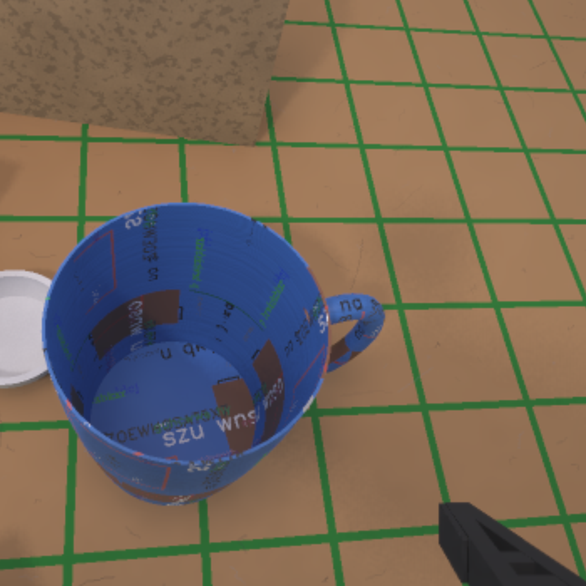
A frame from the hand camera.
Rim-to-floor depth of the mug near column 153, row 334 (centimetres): 10
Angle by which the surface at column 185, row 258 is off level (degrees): 86
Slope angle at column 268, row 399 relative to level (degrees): 83
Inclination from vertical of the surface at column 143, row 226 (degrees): 1
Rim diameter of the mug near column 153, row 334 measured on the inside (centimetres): 9
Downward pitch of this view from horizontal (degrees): 59
